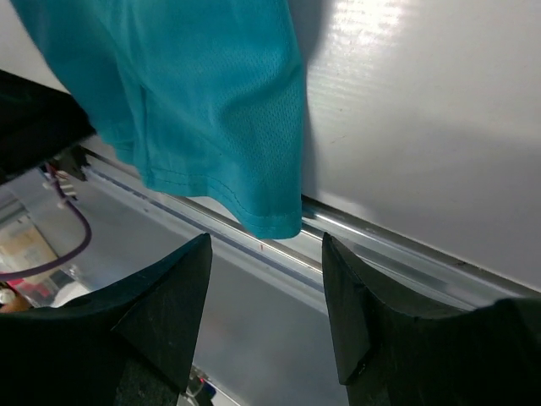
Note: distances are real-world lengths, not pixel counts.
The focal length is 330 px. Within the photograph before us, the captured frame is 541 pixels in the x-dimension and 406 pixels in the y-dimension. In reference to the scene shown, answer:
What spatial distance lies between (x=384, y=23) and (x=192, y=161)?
0.371 ft

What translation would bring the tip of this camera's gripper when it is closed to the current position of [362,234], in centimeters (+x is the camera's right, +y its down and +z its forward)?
(4.8, -0.2, 1.7)

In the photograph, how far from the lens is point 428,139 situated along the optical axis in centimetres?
11.9

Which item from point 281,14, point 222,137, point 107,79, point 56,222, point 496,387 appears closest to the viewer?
point 496,387

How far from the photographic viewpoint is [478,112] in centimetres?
10.4

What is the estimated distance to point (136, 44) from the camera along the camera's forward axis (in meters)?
0.14

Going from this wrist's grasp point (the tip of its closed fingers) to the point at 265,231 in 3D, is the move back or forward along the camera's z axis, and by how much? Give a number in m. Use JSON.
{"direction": "forward", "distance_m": 0.019}

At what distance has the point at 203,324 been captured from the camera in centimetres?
40.8

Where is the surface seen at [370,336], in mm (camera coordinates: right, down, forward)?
(20, 28, 69)

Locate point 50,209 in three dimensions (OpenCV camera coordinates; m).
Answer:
(-0.355, 0.013, 0.514)

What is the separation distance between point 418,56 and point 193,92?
8.7 centimetres

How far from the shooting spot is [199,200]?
0.24 metres

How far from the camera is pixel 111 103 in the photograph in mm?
199

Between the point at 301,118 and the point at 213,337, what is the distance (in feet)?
1.17

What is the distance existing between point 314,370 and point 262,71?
10.50 inches

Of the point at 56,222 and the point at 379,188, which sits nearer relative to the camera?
the point at 379,188

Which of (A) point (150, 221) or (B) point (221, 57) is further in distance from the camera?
(A) point (150, 221)

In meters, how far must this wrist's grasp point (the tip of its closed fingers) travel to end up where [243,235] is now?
0.08

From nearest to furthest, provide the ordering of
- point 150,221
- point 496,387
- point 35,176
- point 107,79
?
point 496,387 → point 107,79 → point 150,221 → point 35,176

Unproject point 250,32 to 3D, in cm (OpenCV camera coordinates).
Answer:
(-0.9, -5.9, 11.5)

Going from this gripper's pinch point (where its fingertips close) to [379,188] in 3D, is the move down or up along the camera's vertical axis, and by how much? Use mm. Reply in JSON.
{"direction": "up", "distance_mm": 24}

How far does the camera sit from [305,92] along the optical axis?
136 mm

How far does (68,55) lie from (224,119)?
0.12 m

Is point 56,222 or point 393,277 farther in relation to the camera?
point 56,222

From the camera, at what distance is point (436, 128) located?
0.12 meters

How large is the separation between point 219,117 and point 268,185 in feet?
0.12

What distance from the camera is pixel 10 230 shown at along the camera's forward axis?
63.2 centimetres
